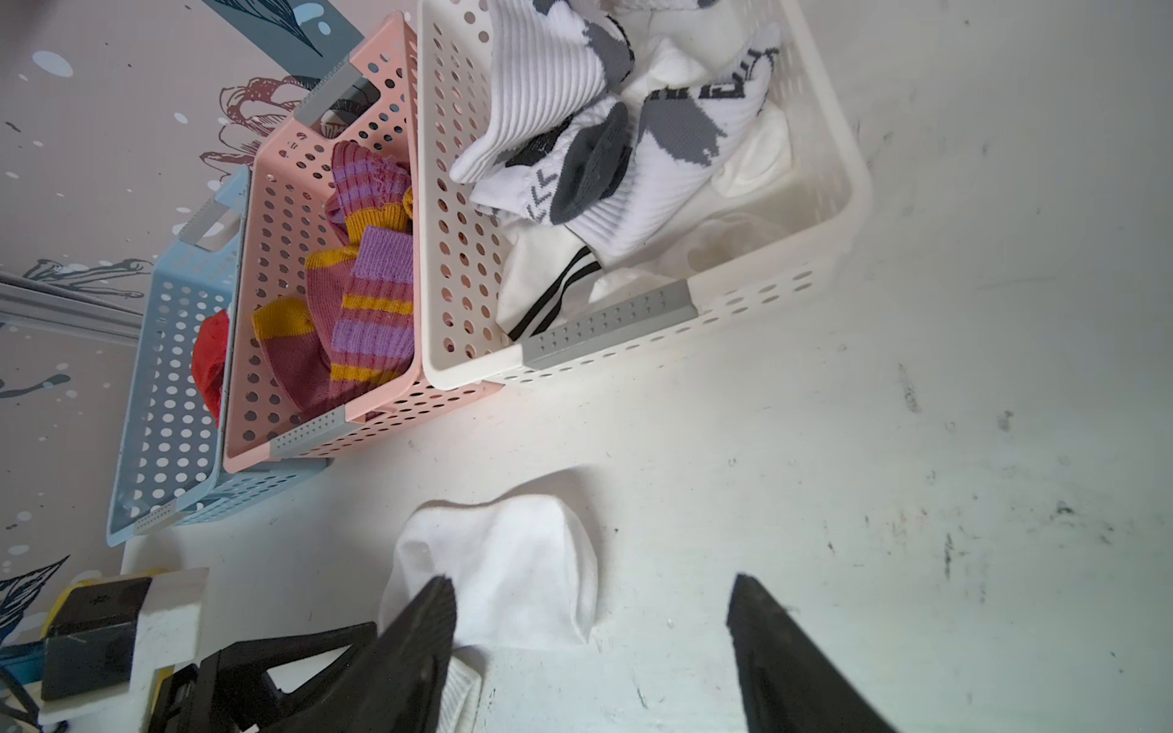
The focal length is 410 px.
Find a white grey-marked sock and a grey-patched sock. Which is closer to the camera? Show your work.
White grey-marked sock: at (694, 123), depth ≈ 19.1 cm
Grey-patched sock: at (568, 166), depth ≈ 23.5 cm
Compare the depths: 19.1 < 23.5
Closer to the camera: white grey-marked sock
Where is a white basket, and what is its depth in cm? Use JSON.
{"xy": [454, 72], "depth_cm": 31.0}
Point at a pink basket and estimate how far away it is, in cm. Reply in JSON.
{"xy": [283, 233], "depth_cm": 39.2}
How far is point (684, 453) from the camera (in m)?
0.227
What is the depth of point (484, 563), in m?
0.273
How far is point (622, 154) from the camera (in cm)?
25.1
